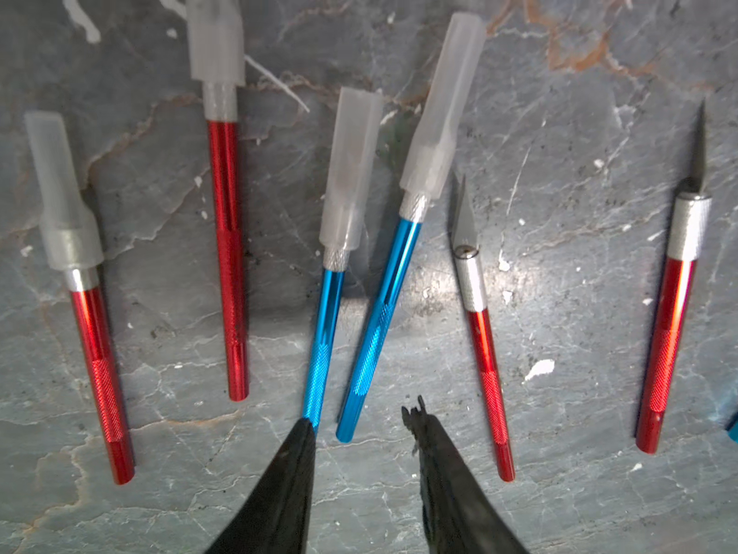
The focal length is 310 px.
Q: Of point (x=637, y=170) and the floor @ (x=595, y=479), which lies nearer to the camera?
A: point (x=637, y=170)
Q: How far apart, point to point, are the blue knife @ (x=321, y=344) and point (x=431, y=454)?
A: 4.8 cm
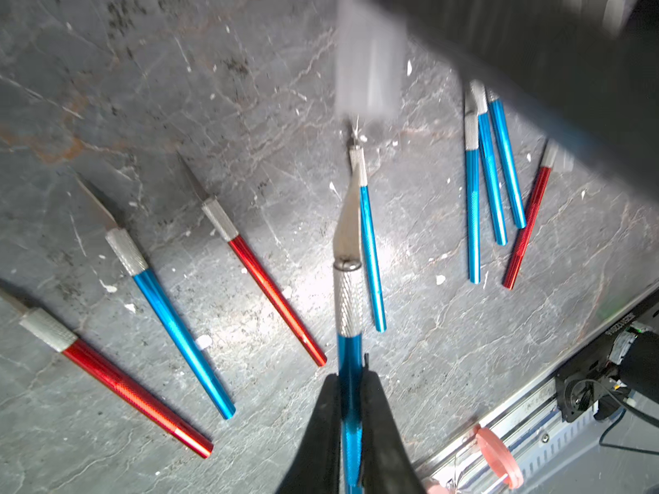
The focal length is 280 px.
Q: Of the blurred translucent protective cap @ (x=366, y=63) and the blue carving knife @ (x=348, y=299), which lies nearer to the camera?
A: the blue carving knife
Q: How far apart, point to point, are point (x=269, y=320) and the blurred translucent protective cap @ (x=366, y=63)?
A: 14.6 cm
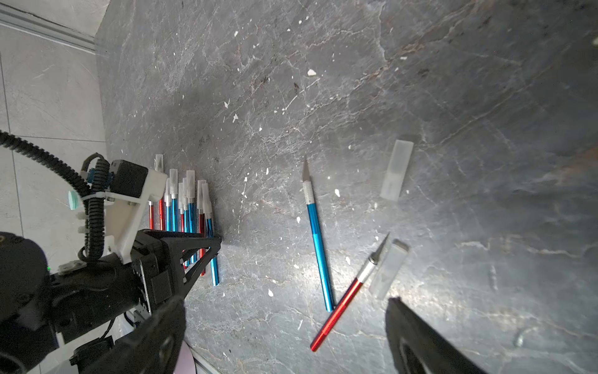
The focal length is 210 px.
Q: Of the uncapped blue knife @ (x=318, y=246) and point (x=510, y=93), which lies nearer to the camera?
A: point (x=510, y=93)
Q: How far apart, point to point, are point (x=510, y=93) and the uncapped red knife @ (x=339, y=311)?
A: 18.8 cm
